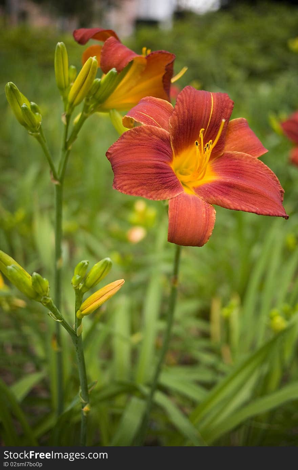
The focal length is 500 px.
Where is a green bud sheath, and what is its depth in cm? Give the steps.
Location: (83, 82)
Edges: (71, 106), (95, 57)
Size in pixels = √((95 - 71)² + (106 - 57)²) = 55 px
Physical size ≈ 3.3 cm
Depth = focal length · physical size / size in pixels = 500 · 3.3 / 55 = 30.0 cm
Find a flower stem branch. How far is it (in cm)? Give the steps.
Location: (163, 349)
Edges: (140, 445), (180, 246)
Size in pixels = √((180 - 140)² + (445 - 246)²) = 203 px
Physical size ≈ 15.1 cm
Depth = focal length · physical size / size in pixels = 500 · 15.1 / 203 = 37.2 cm
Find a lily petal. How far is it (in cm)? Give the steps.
Location: (242, 185)
Edges: (209, 173), (282, 199)
Size in pixels = √((282 - 209)² + (199 - 173)²) = 77 px
Physical size ≈ 4.6 cm
Depth = focal length · physical size / size in pixels = 500 · 4.6 / 77 = 29.9 cm
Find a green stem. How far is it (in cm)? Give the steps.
Location: (58, 290)
Edges: (58, 414), (61, 181)
Size in pixels = √((61 - 58)² + (414 - 181)²) = 233 px
Physical size ≈ 16.8 cm
Depth = focal length · physical size / size in pixels = 500 · 16.8 / 233 = 36.1 cm
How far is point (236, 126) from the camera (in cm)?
32.9
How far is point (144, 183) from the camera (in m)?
0.28
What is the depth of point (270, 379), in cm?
48.5
